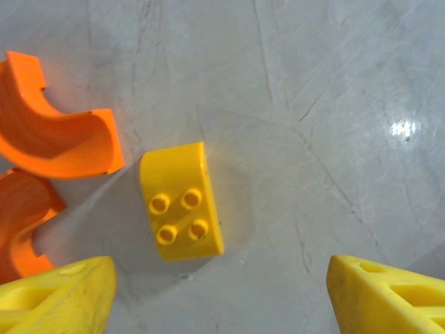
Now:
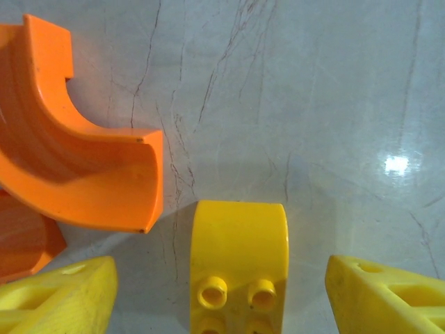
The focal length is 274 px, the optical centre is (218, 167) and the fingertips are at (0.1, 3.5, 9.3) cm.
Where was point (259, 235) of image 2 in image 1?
[183, 162]
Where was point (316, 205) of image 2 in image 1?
[225, 137]
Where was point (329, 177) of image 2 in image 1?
[228, 115]
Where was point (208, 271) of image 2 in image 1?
[154, 191]
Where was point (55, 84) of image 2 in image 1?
[33, 93]
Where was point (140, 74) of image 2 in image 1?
[88, 75]
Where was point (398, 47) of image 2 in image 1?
[245, 18]
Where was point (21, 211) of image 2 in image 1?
[26, 182]
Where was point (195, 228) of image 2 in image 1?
[142, 167]
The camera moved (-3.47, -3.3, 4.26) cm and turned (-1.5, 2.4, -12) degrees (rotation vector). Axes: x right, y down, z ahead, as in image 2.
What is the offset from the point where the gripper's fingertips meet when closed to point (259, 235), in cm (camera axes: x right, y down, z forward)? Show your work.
In image 1: (183, 162)
Lens distortion: small
Corrected for the turn = (183, 162) rotated by (1.5, -2.4, 12) degrees = (174, 146)
Parallax in y = 146 - 235 = -89 px
Pixels from centre = 146 - 167 = -21 px
Depth = (focal length * move down - pixels from centre * move ahead) / parallax = (274 * (-3.3) - (-21) * 4.26) / (-89) = (-904.2 - (-89.46)) / (-89) = -814.74 / (-89) = 9.2 cm
Right of the camera = (x - centre x) * depth / focal length = (259 - 218) * 9.2 / 274 = 1.4 cm
Down from the camera = (y - centre y) * depth / focal length = (235 - 167) * 9.2 / 274 = 2.3 cm
From the fingertips = (right, down, depth) - fingertips = (1.4, 2.3, 9.2) - (0.1, 3.5, 9.3) = (1.3, -1.2, -0.1) cm
Between the fingers? maybe
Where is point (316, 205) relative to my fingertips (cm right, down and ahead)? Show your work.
In image 1: (225, 137)
Lens distortion: small
Corrected for the turn = (225, 137) rotated by (1.5, -2.4, 12) degrees = (220, 131)
Parallax in x = 220 - 316 = -96 px
Pixels from centre = 220 - 218 = 2 px
Depth = (focal length * move right - pixels from centre * move ahead) / parallax = (274 * (-3.47) - 2 * 4.26) / (-96) = (-950.78 - 8.52) / (-96) = -959.3 / (-96) = 10.0 cm
Right of the camera = (x - centre x) * depth / focal length = (316 - 218) * 10.0 / 274 = 3.6 cm
Down from the camera = (y - centre y) * depth / focal length = (205 - 167) * 10.0 / 274 = 1.4 cm
From the fingertips = (right, down, depth) - fingertips = (3.6, 1.4, 10.0) - (0.1, 3.5, 9.3) = (3.5, -2.1, 0.7) cm
Between the fingers? no
